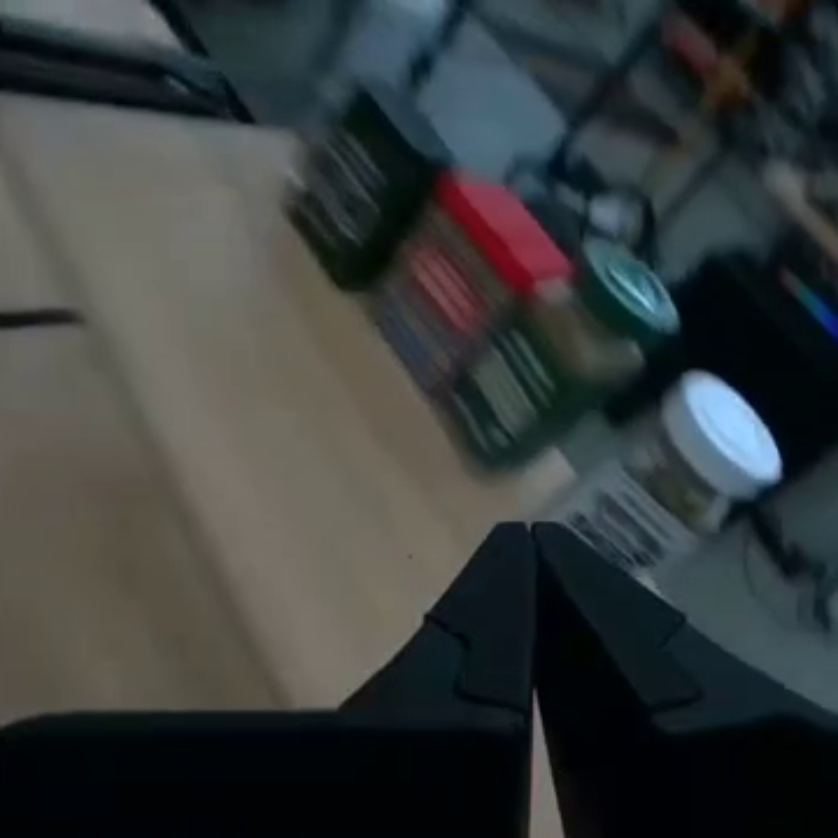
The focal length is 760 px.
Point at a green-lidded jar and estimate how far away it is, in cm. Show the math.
Location: (566, 352)
Opposite edges: (461, 443), (653, 271)
Span in pixels = √((653 − 461)² + (443 − 271)²) = 258 px
Physical span ≈ 10.9 cm
Distance from the camera = focal length × physical span ÷ span in pixels = 760 × 10.9 ÷ 258 = 32.1 cm
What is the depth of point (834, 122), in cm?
277.4
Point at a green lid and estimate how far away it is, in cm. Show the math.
Location: (622, 292)
Opposite edges: (585, 255), (668, 337)
Span in pixels = √((668 − 585)² + (337 − 255)²) = 117 px
Physical span ≈ 4.5 cm
Distance from the camera = focal length × physical span ÷ span in pixels = 760 × 4.5 ÷ 117 = 29.2 cm
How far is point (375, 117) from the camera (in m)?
0.336
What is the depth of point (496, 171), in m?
2.953
